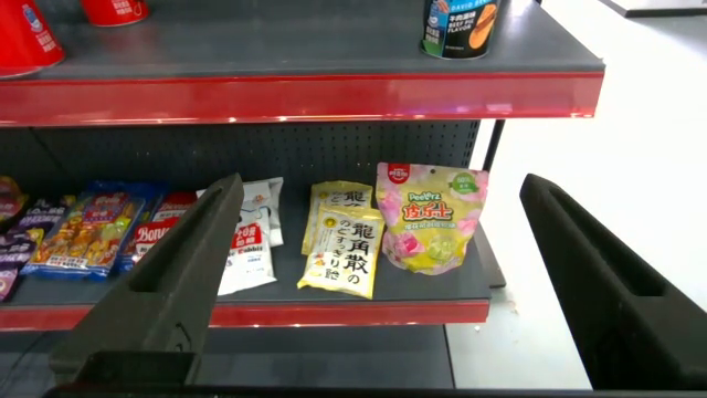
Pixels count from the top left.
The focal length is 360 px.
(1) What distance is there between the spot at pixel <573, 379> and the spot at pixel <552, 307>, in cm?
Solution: 23.7cm
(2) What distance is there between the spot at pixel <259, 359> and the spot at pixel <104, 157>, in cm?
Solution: 66.2cm
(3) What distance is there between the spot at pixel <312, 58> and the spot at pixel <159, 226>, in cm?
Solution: 52.8cm
